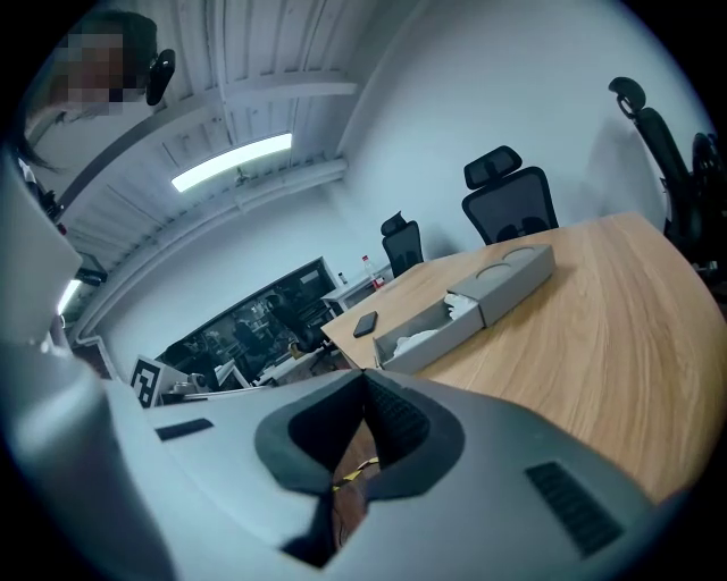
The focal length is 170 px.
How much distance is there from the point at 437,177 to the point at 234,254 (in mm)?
3000

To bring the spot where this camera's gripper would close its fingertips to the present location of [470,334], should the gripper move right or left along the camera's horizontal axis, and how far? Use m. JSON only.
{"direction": "right", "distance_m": 0.205}

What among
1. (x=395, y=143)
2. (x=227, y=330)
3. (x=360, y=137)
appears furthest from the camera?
(x=227, y=330)

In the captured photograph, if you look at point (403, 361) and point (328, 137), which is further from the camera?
point (328, 137)

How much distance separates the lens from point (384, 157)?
5.785 ft

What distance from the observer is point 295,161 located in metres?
2.412

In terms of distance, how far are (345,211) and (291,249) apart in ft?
3.658

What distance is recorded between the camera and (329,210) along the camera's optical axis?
2.913m

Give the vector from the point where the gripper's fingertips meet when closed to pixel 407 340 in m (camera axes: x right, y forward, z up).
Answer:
(0.103, 0.257, -0.064)

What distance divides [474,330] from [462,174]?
62.52 inches

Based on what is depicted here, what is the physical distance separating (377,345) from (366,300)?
25.35 inches

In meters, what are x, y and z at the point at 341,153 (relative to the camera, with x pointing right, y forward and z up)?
(-0.344, 2.275, 2.100)

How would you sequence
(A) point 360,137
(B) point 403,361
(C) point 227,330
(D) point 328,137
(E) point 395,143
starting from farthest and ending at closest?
1. (C) point 227,330
2. (D) point 328,137
3. (A) point 360,137
4. (E) point 395,143
5. (B) point 403,361

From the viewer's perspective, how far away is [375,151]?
71.06 inches

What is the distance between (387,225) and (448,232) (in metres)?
0.654

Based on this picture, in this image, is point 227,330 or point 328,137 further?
point 227,330

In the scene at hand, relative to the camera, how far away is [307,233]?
278.7 cm

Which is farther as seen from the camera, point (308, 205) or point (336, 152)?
point (308, 205)

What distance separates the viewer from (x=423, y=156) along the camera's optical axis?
1.407m

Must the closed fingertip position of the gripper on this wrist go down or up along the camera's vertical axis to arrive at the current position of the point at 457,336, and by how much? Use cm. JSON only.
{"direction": "down", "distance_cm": 3.4}

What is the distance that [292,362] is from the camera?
2.625 m

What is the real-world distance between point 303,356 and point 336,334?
7.447 feet

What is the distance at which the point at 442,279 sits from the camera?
2.164 ft

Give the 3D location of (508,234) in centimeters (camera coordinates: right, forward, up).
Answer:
(83.3, 79.4, 31.0)

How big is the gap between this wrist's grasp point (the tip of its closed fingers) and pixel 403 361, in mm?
203

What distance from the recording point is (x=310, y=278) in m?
2.878

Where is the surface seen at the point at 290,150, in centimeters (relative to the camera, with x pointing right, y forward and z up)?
(-111.7, 209.5, 210.7)
